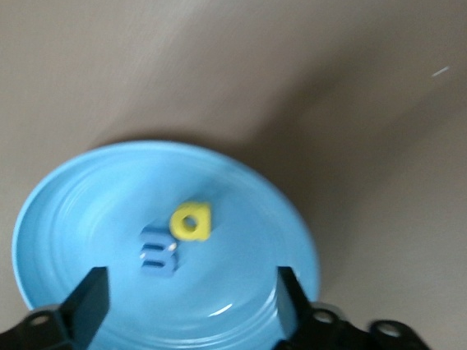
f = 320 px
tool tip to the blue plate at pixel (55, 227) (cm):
10.7
